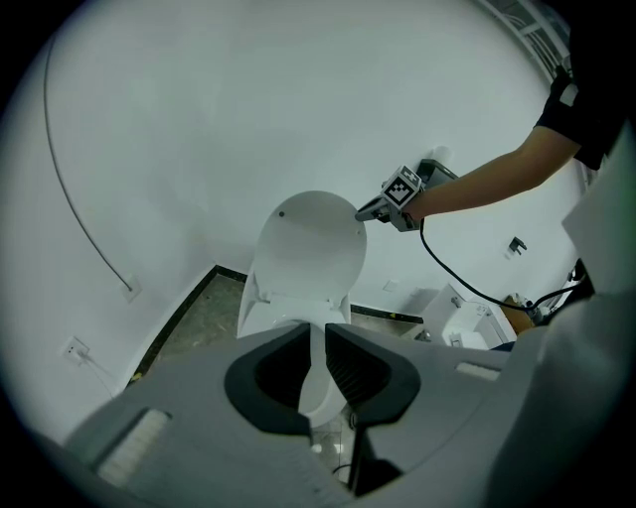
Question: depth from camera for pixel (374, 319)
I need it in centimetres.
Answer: Pixel (374, 319) sits about 112.9 cm away.

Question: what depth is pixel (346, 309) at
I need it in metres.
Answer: It's roughly 0.591 m from the lens.

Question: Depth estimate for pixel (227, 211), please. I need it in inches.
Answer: Depth: 31.5 in.

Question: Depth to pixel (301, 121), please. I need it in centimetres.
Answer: Maybe 54.3 cm.

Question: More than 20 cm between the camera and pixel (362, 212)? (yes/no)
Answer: Yes

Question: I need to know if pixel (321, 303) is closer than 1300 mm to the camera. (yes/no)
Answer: Yes

